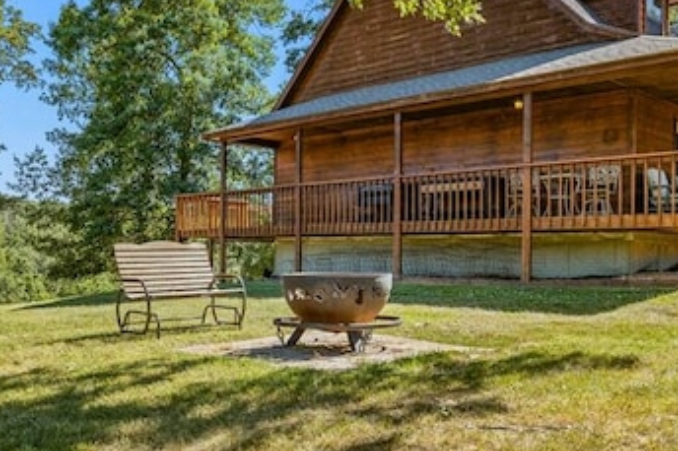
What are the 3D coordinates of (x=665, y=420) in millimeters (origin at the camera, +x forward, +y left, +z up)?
(3640, -1710, -1027)

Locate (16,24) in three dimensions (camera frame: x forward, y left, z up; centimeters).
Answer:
(2751, 1242, 768)

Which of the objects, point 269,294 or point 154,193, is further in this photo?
point 154,193

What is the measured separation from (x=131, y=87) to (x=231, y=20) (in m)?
5.16

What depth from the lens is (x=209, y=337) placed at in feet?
23.3

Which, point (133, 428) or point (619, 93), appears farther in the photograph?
point (619, 93)

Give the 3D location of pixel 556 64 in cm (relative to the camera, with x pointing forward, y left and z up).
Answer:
(1286, -387, 285)

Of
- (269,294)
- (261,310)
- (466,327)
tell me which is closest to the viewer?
(466,327)

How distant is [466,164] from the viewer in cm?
1575

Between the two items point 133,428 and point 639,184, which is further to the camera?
point 639,184

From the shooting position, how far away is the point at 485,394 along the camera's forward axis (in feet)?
14.3

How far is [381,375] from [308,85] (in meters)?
16.0

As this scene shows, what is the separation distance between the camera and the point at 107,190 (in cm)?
2560

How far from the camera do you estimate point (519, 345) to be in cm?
625

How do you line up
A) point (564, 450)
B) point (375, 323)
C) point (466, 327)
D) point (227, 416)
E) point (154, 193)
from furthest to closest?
point (154, 193)
point (466, 327)
point (375, 323)
point (227, 416)
point (564, 450)

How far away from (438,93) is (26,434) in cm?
1101

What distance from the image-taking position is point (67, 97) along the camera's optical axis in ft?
95.0

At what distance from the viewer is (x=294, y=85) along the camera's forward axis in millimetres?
20407

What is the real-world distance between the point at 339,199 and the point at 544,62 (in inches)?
201

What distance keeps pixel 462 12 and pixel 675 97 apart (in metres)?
7.53

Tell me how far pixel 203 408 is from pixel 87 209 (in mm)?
23171

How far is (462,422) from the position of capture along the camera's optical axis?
3.74 m

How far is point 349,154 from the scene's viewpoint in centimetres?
1817
